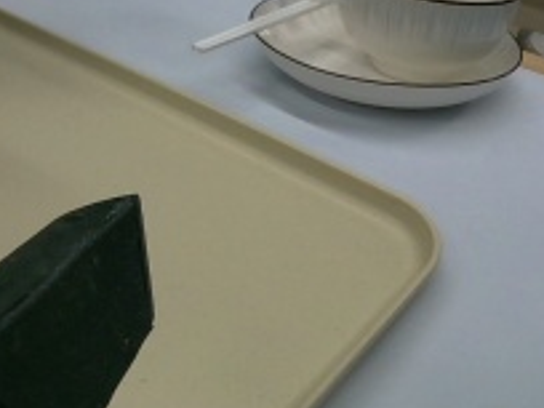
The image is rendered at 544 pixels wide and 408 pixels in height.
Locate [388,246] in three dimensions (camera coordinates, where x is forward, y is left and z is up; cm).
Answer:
(24.1, -4.9, -1.8)

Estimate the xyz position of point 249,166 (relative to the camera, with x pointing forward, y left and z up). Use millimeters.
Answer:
(285, 10, 18)

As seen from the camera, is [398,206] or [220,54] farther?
[220,54]

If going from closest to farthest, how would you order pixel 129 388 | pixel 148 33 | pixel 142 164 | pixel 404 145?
pixel 129 388, pixel 142 164, pixel 404 145, pixel 148 33

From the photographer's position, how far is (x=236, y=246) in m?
0.240

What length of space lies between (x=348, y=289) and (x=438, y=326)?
3.7 cm

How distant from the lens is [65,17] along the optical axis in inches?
17.25

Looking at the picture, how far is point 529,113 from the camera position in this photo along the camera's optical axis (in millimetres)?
350

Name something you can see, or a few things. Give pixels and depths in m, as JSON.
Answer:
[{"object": "plate", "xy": [313, 41], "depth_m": 0.405}]

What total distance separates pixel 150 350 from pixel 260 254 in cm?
5.8

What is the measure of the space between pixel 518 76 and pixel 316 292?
0.272 m

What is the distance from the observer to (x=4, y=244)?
239 mm

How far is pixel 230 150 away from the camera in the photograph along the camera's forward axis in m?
0.296

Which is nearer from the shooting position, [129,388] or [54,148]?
[129,388]

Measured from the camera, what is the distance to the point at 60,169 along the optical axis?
0.918 ft

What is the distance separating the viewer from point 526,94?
14.66 inches

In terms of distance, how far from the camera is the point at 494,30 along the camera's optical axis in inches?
12.45

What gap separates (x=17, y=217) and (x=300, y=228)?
0.374 feet
